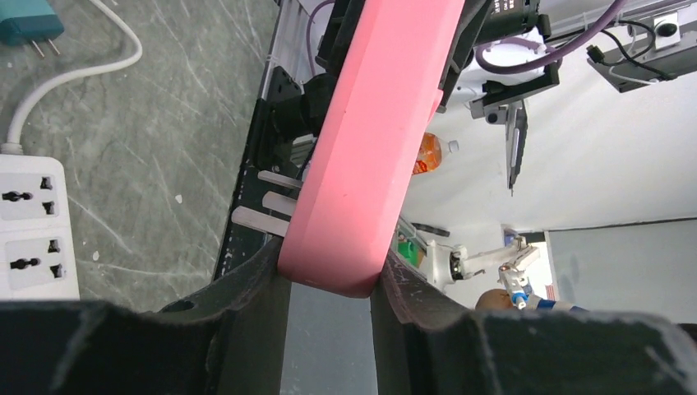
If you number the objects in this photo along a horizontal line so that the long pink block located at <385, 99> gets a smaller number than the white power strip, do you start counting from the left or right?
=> right
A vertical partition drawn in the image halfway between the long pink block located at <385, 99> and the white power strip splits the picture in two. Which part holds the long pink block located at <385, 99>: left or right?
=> right
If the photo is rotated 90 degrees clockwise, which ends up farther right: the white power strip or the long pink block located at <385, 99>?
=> the long pink block
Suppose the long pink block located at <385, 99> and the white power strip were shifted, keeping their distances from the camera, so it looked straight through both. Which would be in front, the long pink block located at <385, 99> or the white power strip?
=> the long pink block
